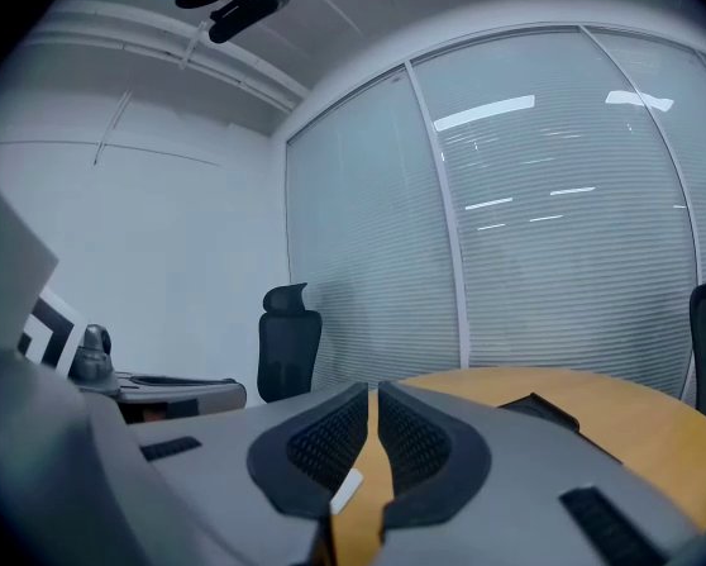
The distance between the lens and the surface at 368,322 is 952 millimeters.
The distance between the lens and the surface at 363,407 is 94 millimeters.
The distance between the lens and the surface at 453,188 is 668 millimeters.
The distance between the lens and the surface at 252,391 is 1132 millimeters.
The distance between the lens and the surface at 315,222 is 1185 millimeters.
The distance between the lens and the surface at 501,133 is 524 millimeters.
